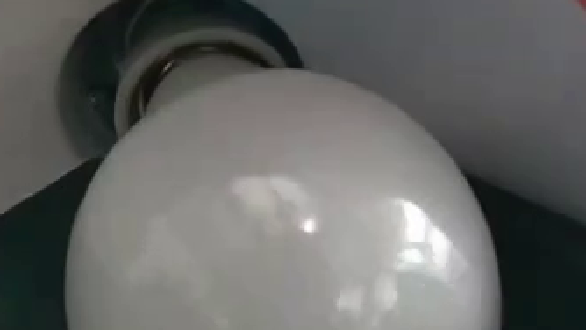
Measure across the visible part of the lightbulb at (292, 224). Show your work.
Real span ≈ 5.0 cm
Opposite edges: (74, 224), (486, 224)
Span in the image = 486 − 74 = 412 px
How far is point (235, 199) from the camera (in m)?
0.061
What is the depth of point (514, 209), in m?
0.078
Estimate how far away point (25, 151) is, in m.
0.114
